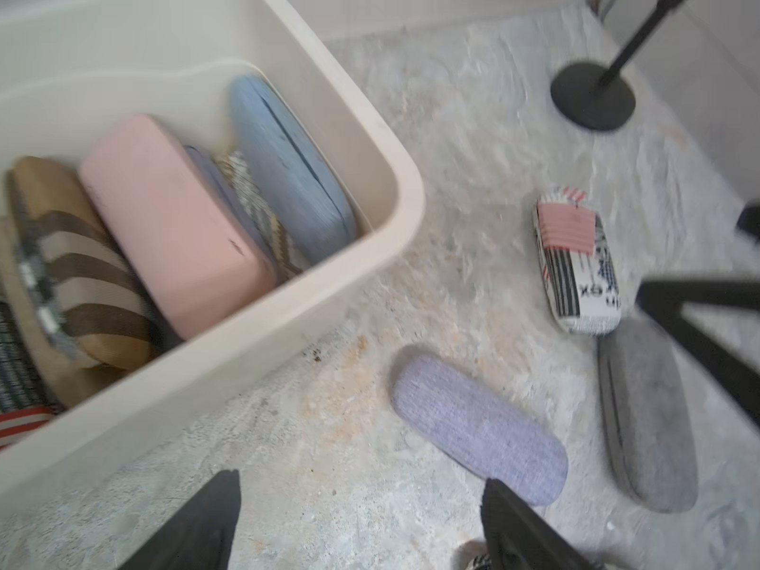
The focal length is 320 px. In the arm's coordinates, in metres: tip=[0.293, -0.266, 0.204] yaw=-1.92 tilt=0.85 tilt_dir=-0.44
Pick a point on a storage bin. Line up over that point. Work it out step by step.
Storage bin: at (35, 74)
Spot straight below the gripper: (340, 449)
Offset right in the picture ≈ -0.199 m
Offset up in the picture ≈ 0.206 m
Picture right, in the arm's axes = (cos(yaw), sin(yaw)) = (cos(-1.92), sin(-1.92)) = (-0.342, -0.940)
Picture up, in the arm's axes = (-sin(yaw), cos(yaw)) = (0.940, -0.342)
Move = offset right × picture right + offset up × picture up = -0.199 × (-0.342, -0.940) + 0.206 × (0.940, -0.342) = (0.262, 0.117) m
Target = tip + move = (0.293, -0.266) + (0.262, 0.117) = (0.555, -0.149) m
Distance to move = √(0.262² + 0.117²) = 0.287 m
Lined up already (within 0.02 m)? 0.287 ≥ 0.02, so no
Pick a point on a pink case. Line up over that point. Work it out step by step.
Pink case: at (203, 268)
Spot straight below the gripper: (340, 449)
Offset right in the picture ≈ -0.098 m
Offset up in the picture ≈ 0.109 m
Picture right, in the arm's axes = (cos(yaw), sin(yaw)) = (cos(-1.92), sin(-1.92)) = (-0.342, -0.940)
Picture up, in the arm's axes = (-sin(yaw), cos(yaw)) = (0.940, -0.342)
Move = offset right × picture right + offset up × picture up = -0.098 × (-0.342, -0.940) + 0.109 × (0.940, -0.342) = (0.136, 0.055) m
Target = tip + move = (0.293, -0.266) + (0.136, 0.055) = (0.429, -0.211) m
Distance to move = √(0.136² + 0.055²) = 0.147 m
Lined up already (within 0.02 m)? 0.147 ≥ 0.02, so no
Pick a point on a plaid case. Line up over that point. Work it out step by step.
Plaid case: at (95, 313)
Spot straight below the gripper: (340, 449)
Offset right in the picture ≈ -0.143 m
Offset up in the picture ≈ 0.071 m
Picture right, in the arm's axes = (cos(yaw), sin(yaw)) = (cos(-1.92), sin(-1.92)) = (-0.342, -0.940)
Picture up, in the arm's axes = (-sin(yaw), cos(yaw)) = (0.940, -0.342)
Move = offset right × picture right + offset up × picture up = -0.143 × (-0.342, -0.940) + 0.071 × (0.940, -0.342) = (0.116, 0.110) m
Target = tip + move = (0.293, -0.266) + (0.116, 0.110) = (0.409, -0.156) m
Distance to move = √(0.116² + 0.110²) = 0.160 m
Lined up already (within 0.02 m)? 0.160 ≥ 0.02, so no
